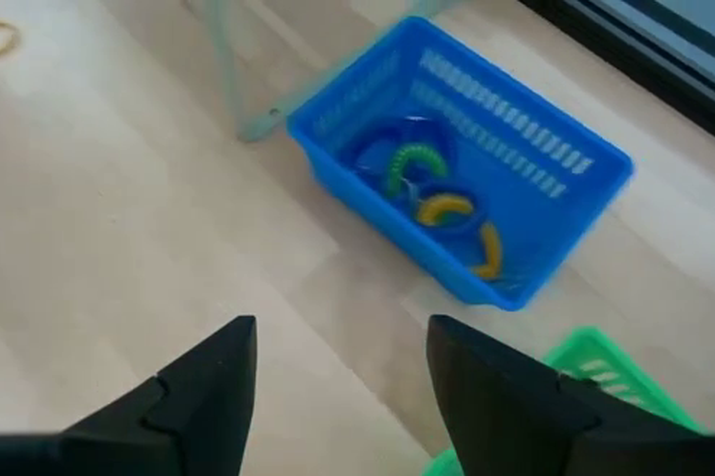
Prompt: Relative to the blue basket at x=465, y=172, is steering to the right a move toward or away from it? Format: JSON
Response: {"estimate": "toward"}

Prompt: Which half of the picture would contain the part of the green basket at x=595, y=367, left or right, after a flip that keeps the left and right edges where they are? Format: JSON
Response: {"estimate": "right"}

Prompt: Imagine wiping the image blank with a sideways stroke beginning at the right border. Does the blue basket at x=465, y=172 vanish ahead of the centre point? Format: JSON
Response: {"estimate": "yes"}

